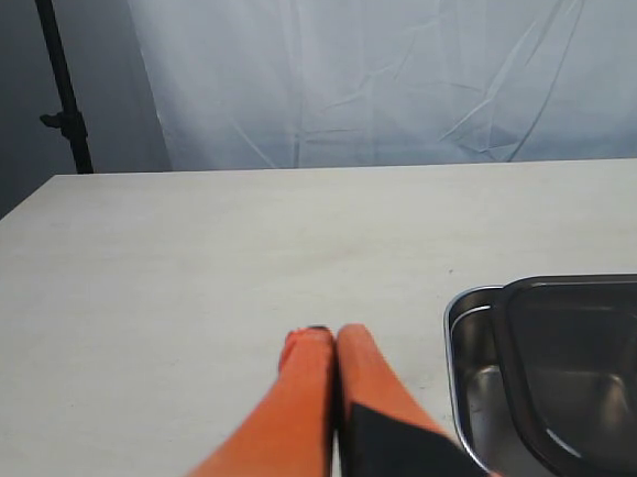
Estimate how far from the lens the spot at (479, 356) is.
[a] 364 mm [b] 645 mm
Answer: [a]
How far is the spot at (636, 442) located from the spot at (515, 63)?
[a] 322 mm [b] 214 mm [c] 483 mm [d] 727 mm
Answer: [c]
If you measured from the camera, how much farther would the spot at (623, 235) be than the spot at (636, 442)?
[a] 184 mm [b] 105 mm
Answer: [a]
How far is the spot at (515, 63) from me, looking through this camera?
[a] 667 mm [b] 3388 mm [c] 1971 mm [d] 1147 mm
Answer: [a]
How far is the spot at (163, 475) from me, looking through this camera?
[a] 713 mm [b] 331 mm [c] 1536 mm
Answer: [b]
